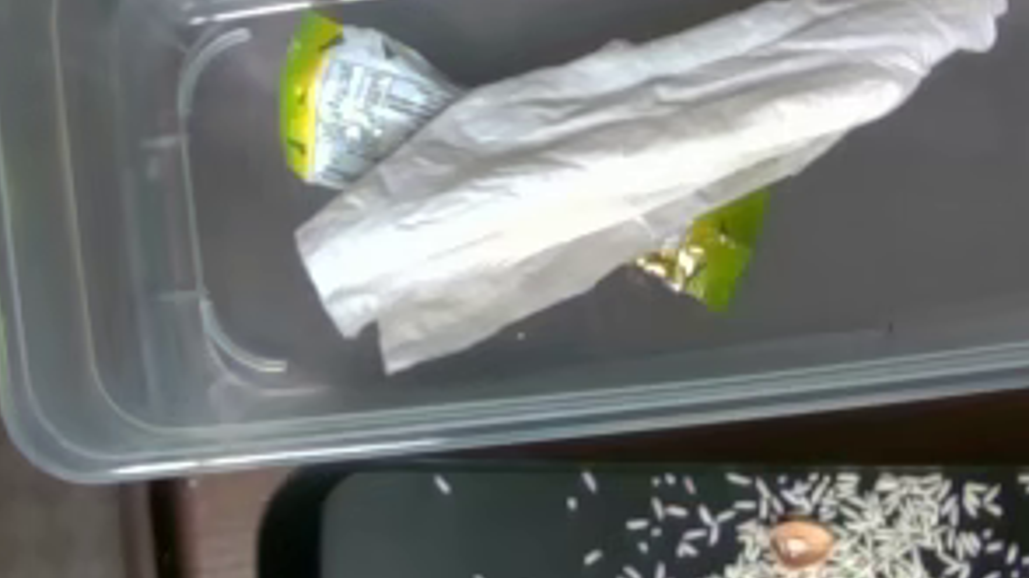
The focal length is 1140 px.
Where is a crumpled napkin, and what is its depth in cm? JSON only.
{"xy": [614, 117], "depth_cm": 29.8}
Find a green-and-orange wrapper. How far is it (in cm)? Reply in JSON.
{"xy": [344, 78], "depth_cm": 31.0}
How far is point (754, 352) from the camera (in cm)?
33.4
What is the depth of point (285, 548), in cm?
33.9
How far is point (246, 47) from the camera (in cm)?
33.7
